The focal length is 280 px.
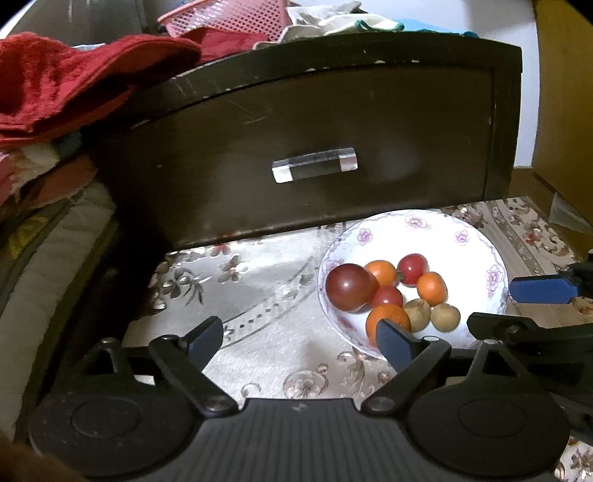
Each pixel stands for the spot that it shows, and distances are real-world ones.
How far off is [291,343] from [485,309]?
0.179 meters

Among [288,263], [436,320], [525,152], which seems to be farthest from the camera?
[525,152]

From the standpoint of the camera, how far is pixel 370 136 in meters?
0.270

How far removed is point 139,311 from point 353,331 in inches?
10.56

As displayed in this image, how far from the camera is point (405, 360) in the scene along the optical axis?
0.326ft

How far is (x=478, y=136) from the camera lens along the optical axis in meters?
0.255

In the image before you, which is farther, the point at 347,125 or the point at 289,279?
the point at 289,279

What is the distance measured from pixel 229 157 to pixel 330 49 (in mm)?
159

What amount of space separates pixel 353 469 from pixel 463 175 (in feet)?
1.152

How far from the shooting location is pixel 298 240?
34.0cm

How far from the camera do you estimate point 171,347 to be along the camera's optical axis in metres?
0.088

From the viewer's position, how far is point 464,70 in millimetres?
204

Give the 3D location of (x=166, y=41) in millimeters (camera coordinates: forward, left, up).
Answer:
(191, 134, 219)

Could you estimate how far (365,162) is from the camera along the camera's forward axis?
29.0 cm

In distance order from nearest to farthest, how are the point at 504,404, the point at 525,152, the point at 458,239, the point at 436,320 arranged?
the point at 504,404 → the point at 436,320 → the point at 458,239 → the point at 525,152

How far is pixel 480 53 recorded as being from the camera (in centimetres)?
18.3

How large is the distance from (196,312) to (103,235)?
0.578ft

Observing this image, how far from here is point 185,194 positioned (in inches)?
12.48

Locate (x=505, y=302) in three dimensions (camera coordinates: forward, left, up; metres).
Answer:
(0.177, -0.169, -0.037)

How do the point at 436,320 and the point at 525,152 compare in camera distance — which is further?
the point at 525,152

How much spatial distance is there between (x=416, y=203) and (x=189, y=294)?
0.303 m

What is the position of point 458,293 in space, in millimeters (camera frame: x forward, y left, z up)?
(229, -152, -35)

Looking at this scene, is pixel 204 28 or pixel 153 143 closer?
pixel 153 143
